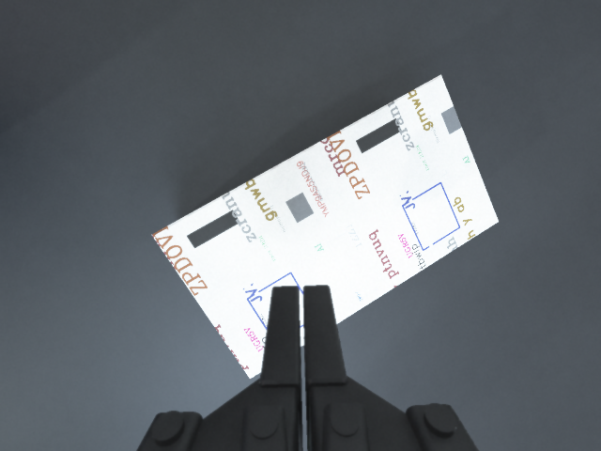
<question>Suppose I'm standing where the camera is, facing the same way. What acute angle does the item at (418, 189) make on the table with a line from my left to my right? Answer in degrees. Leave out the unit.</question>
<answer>29</answer>
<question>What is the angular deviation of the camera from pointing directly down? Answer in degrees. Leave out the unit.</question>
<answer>13</answer>
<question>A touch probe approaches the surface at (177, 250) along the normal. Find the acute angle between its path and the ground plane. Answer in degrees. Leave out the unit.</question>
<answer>90</answer>
